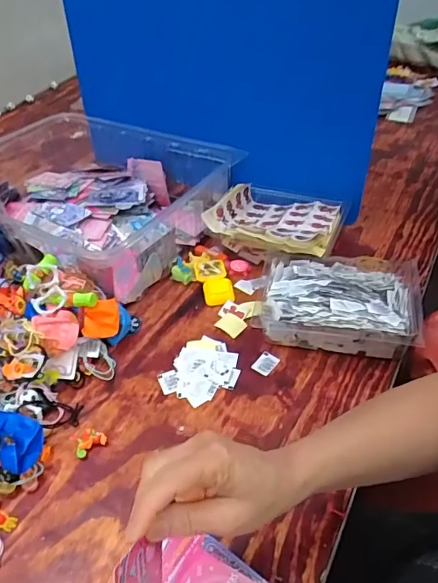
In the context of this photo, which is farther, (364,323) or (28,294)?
(28,294)

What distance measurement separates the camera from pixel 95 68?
0.80 m

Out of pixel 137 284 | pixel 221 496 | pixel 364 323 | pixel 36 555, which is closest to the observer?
pixel 221 496

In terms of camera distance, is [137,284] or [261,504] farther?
[137,284]

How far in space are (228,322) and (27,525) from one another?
1.117 feet

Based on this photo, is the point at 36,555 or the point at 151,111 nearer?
the point at 36,555

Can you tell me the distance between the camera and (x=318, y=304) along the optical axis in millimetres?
575

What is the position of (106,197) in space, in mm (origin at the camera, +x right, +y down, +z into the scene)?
(-203, -170, 827)

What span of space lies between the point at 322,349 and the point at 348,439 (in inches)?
8.95

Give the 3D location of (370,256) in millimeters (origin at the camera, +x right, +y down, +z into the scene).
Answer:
(241, -56, 732)

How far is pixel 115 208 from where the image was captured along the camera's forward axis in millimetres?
811

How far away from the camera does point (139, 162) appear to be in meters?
0.88

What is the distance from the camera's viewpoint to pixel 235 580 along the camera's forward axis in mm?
397

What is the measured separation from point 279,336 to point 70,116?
701 mm

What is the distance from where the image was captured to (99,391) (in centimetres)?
58.1

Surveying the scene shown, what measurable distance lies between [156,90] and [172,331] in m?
0.42

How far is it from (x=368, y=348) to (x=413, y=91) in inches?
35.43

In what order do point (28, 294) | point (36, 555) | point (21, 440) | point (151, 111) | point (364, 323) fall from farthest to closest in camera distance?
1. point (151, 111)
2. point (28, 294)
3. point (364, 323)
4. point (21, 440)
5. point (36, 555)

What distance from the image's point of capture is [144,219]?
811mm

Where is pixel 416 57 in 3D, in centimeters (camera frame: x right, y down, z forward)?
(59.6, -70.7, 138.5)

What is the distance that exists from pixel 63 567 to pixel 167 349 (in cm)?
27.6

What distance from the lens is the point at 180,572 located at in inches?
15.95

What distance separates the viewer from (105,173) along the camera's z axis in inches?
35.15
